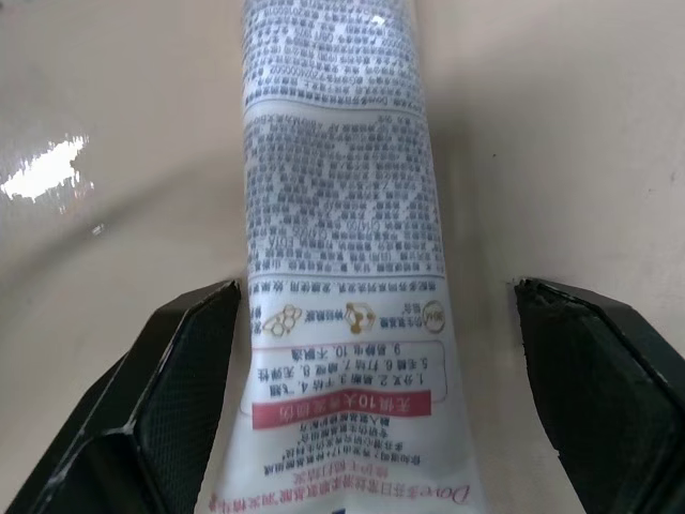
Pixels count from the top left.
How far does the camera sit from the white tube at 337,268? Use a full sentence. The distance from the camera to the white tube at 337,268 comes out to 81 mm.
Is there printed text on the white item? Yes, lots of it.
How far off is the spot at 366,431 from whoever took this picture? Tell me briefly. The spot at 366,431 sits 78 mm from the camera.
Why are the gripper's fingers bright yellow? They aren't yellow; they're black.
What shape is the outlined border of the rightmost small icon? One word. Circle
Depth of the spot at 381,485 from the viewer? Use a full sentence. The distance from the camera to the spot at 381,485 comes out to 78 mm.
